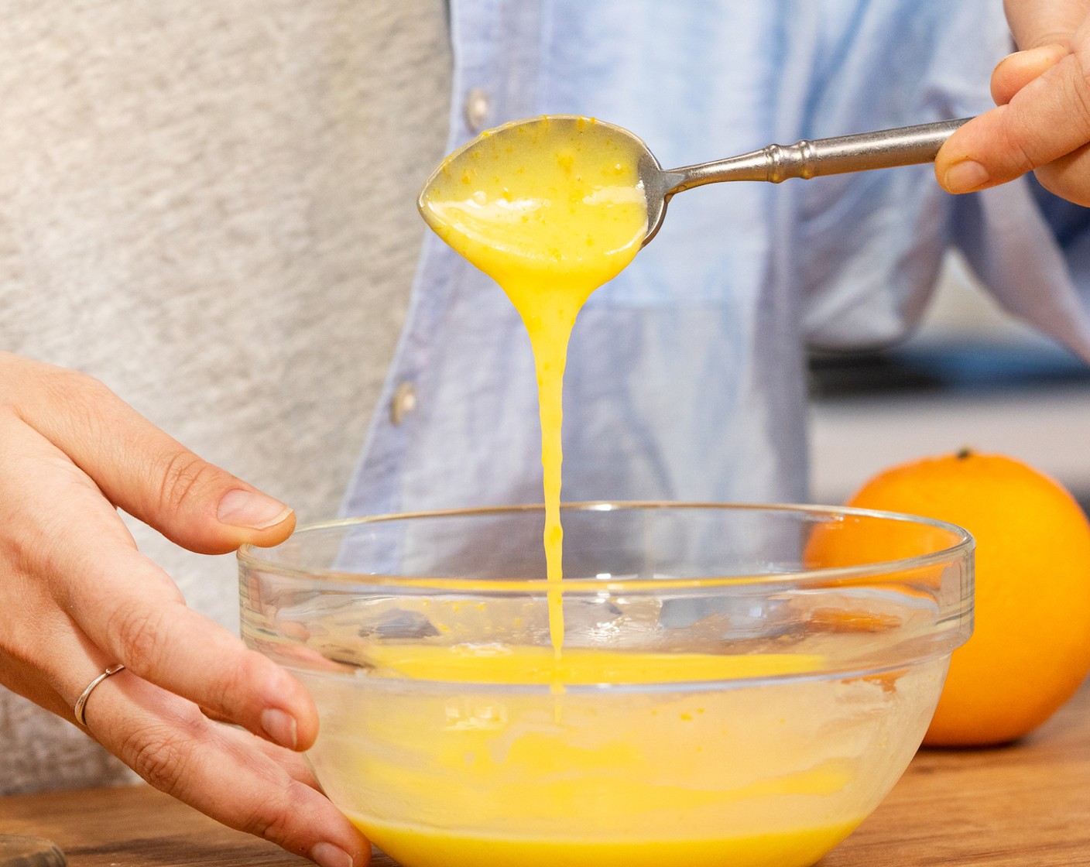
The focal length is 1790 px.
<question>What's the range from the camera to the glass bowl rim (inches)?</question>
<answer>15.1 inches.</answer>
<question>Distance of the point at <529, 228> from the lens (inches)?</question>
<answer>18.9 inches.</answer>
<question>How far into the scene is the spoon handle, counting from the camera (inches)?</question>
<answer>17.5 inches.</answer>
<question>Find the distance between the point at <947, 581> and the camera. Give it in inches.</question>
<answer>16.4 inches.</answer>
